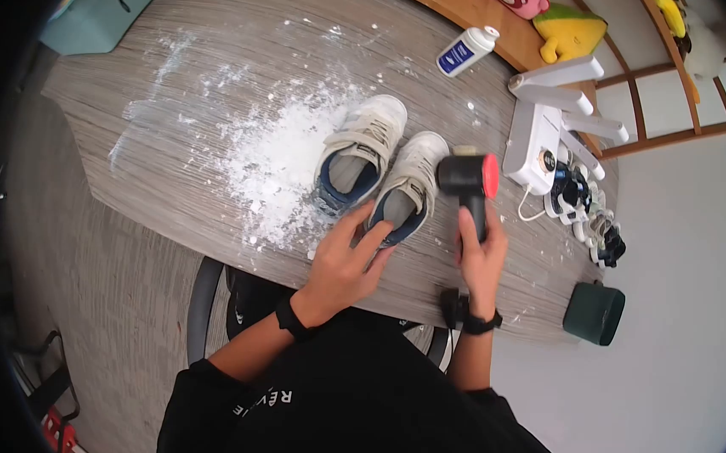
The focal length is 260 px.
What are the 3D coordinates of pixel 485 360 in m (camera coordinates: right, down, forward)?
(0.194, 0.218, 0.346)

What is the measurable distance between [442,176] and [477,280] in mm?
144

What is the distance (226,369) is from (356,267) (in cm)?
25.3

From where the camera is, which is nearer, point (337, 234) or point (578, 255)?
point (337, 234)

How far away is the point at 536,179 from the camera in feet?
1.262

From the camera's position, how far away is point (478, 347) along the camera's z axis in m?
0.336

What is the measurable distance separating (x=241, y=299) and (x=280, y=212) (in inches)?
12.16

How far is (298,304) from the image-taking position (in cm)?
31.5

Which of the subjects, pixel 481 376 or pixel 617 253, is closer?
pixel 481 376

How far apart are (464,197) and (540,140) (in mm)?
224

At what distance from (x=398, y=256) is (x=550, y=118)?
0.405 meters

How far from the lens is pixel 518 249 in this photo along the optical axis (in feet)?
1.494

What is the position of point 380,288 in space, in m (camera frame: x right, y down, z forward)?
(0.026, 0.092, 0.380)

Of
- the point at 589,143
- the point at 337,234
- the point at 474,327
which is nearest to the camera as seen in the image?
the point at 337,234

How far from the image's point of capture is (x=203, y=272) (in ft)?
1.408

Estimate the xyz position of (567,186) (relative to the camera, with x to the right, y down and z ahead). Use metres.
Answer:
(0.418, -0.087, 0.412)

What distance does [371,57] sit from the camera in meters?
0.359

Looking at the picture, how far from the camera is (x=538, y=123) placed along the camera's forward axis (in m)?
0.373

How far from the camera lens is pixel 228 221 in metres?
0.320

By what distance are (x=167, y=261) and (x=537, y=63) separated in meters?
1.527

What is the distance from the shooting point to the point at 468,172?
0.971 ft

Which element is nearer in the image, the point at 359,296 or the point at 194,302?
the point at 359,296

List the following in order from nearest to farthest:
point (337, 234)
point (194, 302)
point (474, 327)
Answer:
point (337, 234), point (474, 327), point (194, 302)
